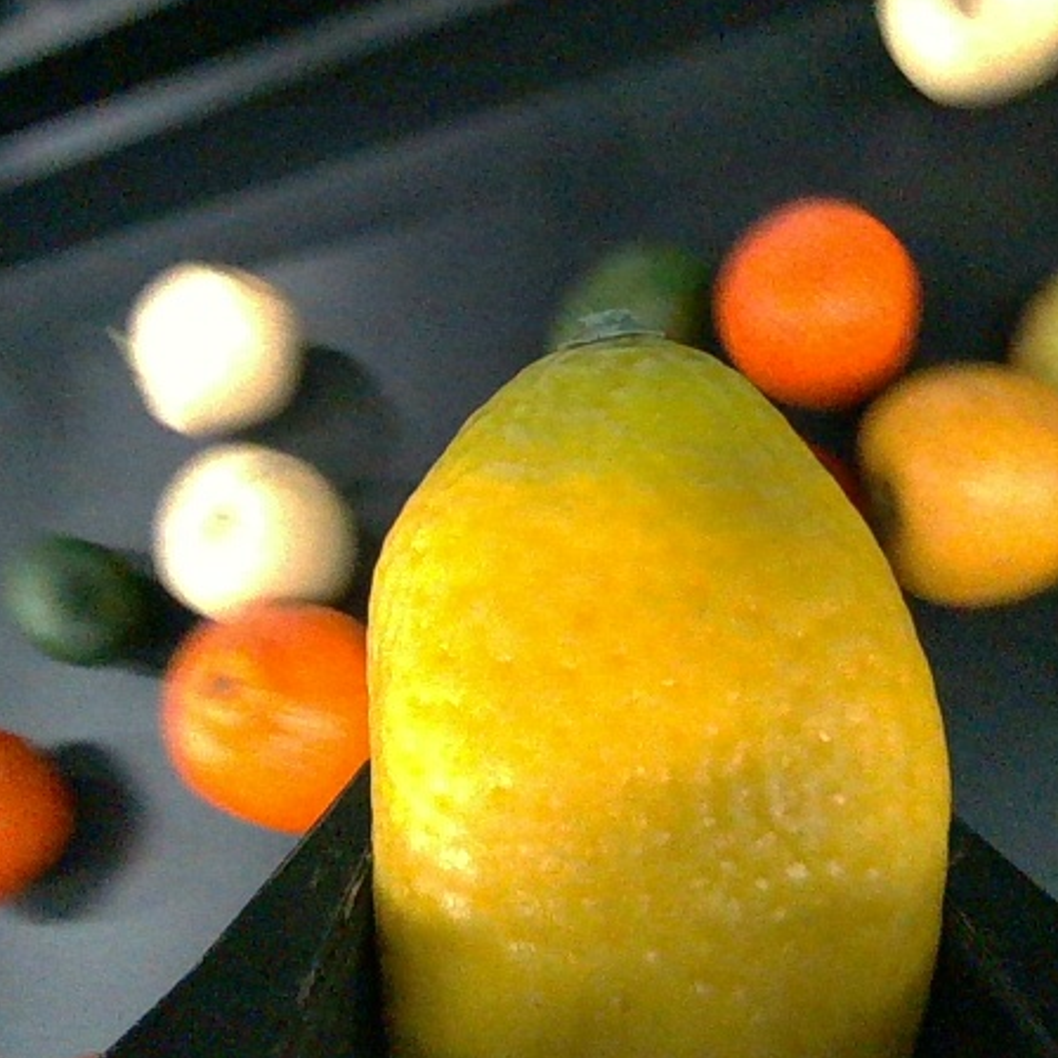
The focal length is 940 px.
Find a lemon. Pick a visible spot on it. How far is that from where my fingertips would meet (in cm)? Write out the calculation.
Where the fingertips would meet: at (616, 770), depth ~ 10.0 cm
Lemon: at (657, 761), depth ~ 6.4 cm
Ahead = object depth - fingertip depth = 6.4 - 10.0 = -3.6 cm
Right of the fingertips ~ 0.0 cm
Down from the fingertips ~ -0.9 cm
Distance = sqrt(ahead**2 + right**2 + down**2) = sqrt((-3.6)**2 + 0.0**2 + (-0.9)**2) = 3.7 cm
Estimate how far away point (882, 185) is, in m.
0.44
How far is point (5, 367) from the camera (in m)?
0.61
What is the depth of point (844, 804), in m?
0.07
